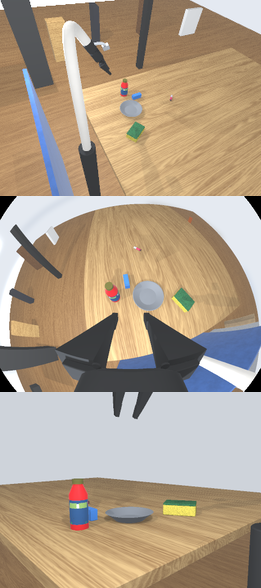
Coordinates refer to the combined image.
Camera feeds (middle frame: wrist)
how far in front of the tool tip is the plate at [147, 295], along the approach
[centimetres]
Around 30 cm forward.

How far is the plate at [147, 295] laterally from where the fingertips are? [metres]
About 0.08 m right.

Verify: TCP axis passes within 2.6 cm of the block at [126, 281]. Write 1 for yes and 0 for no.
0

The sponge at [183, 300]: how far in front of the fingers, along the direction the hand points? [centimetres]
Approximately 25 cm.

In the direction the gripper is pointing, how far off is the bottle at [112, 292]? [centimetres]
Estimated 20 cm.

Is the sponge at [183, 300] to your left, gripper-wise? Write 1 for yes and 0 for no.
0

